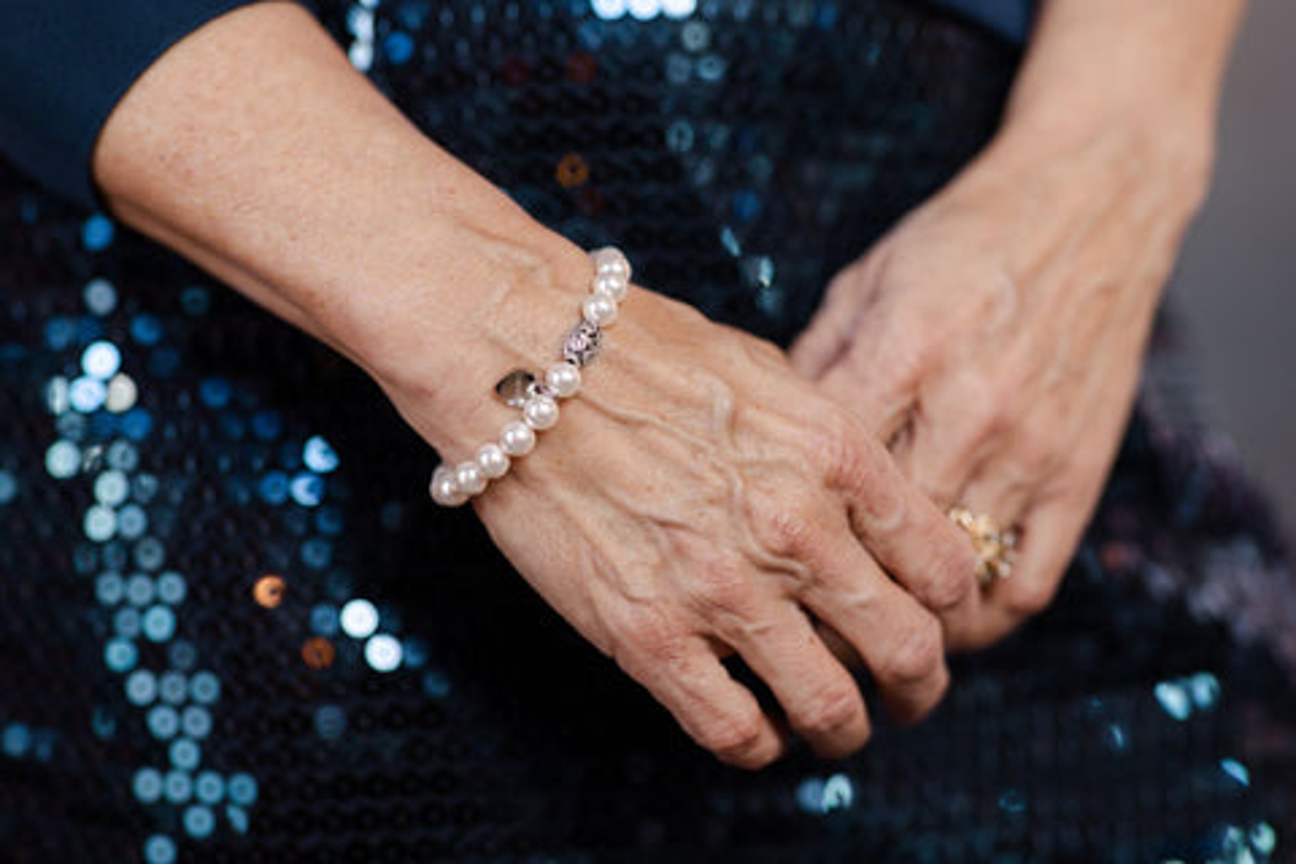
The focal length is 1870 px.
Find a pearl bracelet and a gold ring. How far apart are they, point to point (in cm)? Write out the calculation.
Pearl bracelet: pixel (541, 387), depth ≈ 39.0 cm
Gold ring: pixel (989, 544), depth ≈ 46.3 cm
Difference across the image ≈ 11.3 cm
Depth difference = 46.3 - 39.0 = 7.3 cm
Total distance = √(difference across the image² + depth difference²) = √(11.3² + 7.3²) = 13.5 cm
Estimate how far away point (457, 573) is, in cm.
44.7
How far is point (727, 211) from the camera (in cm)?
46.3
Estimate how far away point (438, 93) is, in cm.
44.7
